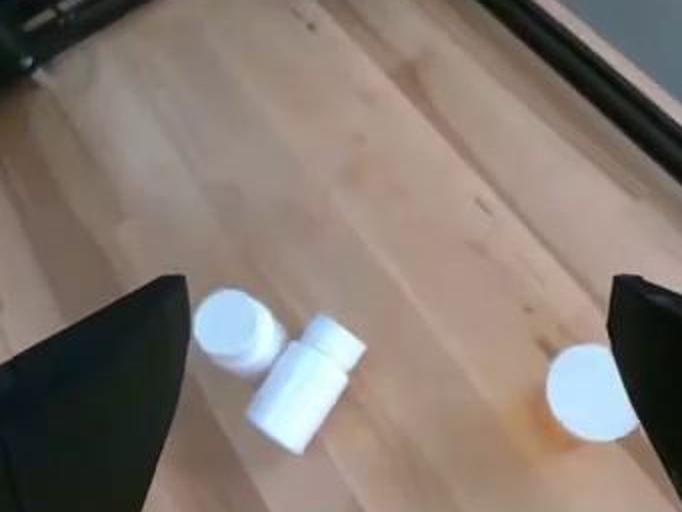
Assuming x increases rightward, does the white cap @ column 591, row 409 have a smaller x-coordinate than the image's centre pixel?
A) yes B) no
-> B) no
If a card slides sideways across the lens and the white cap @ column 591, row 409 is still visible after the bottle @ column 307, row 381 is hidden, which side did the card come from, right or left?
A) right B) left
-> B) left
